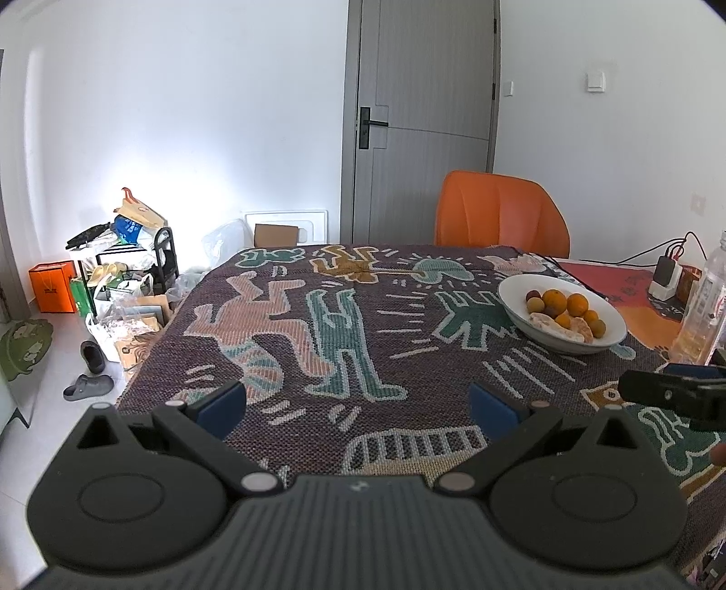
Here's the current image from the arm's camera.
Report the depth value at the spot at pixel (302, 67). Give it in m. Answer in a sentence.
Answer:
The spot at pixel (302, 67) has a depth from the camera of 1.440 m.
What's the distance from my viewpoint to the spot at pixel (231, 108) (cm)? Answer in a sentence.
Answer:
The distance from the camera to the spot at pixel (231, 108) is 149.7 cm.
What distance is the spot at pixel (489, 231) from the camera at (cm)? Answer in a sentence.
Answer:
The spot at pixel (489, 231) lies at roughly 96.7 cm from the camera.
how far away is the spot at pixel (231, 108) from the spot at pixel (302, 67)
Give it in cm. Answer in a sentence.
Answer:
The spot at pixel (302, 67) and the spot at pixel (231, 108) sit about 43.8 cm from each other.
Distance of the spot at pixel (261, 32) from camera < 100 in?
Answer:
yes
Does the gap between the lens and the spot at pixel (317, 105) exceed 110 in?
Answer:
no
